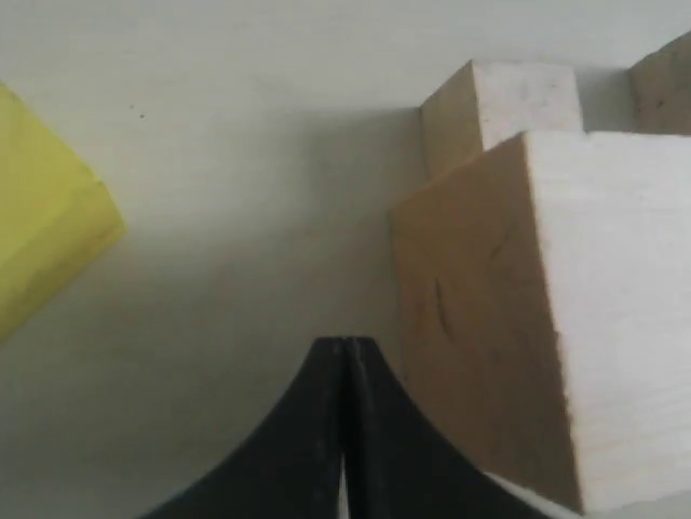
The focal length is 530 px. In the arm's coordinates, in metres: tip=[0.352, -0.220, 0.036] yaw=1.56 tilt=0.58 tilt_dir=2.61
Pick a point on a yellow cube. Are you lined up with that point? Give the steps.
Yellow cube: pixel (61, 218)
Where the gripper would land: (293, 355)
Error right in the image ≈ -0.061 m
Error up in the image ≈ 0.033 m
Image right, in the arm's axes = (cos(yaw), sin(yaw)) = (cos(1.56), sin(1.56)) = (0.011, 1.000)
Image up, in the arm's axes = (-sin(yaw), cos(yaw)) = (-1.000, 0.011)
Move = error right * image right + error up * image up = -0.061 * (0.011, 1.000) + 0.033 * (-1.000, 0.011) = (-0.034, -0.061) m
Goal = tip + move = (0.352, -0.220) + (-0.034, -0.061) = (0.318, -0.281) m
Distance to move = sqrt((-0.034)^2 + (-0.061)^2) = 0.070 m
Lined up (within 0.02 m)? 0.070 >= 0.02, so no
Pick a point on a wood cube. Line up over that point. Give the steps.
Wood cube: pixel (543, 256)
Where the gripper would land: (293, 355)
Error right in the image ≈ 0.037 m
Error up in the image ≈ 0.026 m
Image right, in the arm's axes = (cos(yaw), sin(yaw)) = (cos(1.56), sin(1.56)) = (0.011, 1.000)
Image up, in the arm's axes = (-sin(yaw), cos(yaw)) = (-1.000, 0.011)
Move = error right * image right + error up * image up = 0.037 * (0.011, 1.000) + 0.026 * (-1.000, 0.011) = (-0.026, 0.037) m
Goal = tip + move = (0.352, -0.220) + (-0.026, 0.037) = (0.326, -0.183) m
Distance to move = sqrt((-0.026)^2 + 0.037^2) = 0.045 m
Lined up already (within 0.02 m)? 0.045 >= 0.02, so no
